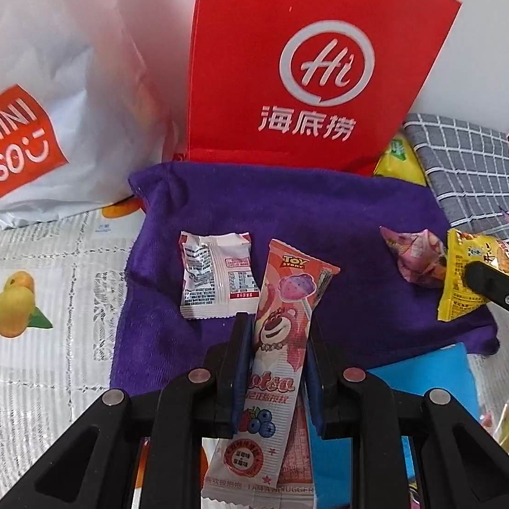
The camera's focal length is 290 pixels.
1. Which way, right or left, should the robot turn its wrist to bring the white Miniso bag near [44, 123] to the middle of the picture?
left
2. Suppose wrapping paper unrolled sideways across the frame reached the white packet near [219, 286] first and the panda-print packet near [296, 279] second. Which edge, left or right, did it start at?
left
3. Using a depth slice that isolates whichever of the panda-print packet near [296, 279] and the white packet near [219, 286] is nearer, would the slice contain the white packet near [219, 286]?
no
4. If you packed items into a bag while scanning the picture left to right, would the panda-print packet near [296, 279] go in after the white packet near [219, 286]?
yes
